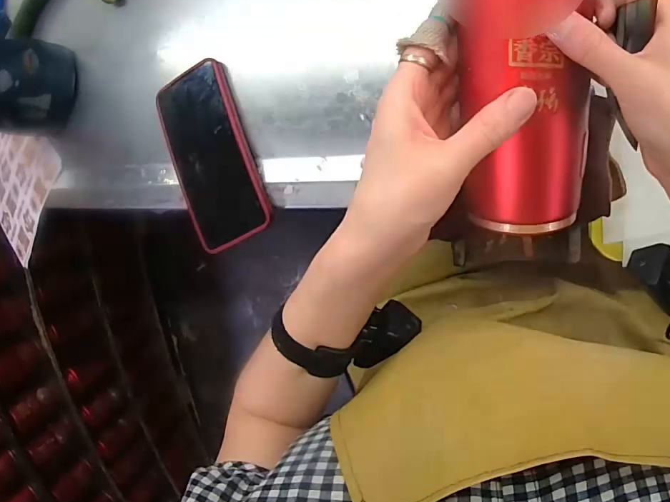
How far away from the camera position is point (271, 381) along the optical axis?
1.080 feet

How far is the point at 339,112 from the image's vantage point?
1.190 feet

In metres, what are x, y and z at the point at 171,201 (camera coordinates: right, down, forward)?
(-0.171, -0.043, 0.430)

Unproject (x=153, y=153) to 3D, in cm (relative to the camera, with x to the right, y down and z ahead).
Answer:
(-19.9, -9.1, 43.3)

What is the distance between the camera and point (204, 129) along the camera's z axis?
387 millimetres

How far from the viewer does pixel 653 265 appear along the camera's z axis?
0.238m

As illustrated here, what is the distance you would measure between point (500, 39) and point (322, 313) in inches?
7.76

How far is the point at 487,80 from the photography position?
22.2cm

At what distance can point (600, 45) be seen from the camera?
0.167 m

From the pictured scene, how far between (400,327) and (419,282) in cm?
14.3

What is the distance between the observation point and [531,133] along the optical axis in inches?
9.01

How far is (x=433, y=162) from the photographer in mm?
216

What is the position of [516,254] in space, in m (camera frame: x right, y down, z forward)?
(0.145, 0.005, 0.335)

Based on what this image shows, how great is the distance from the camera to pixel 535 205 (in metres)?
0.250
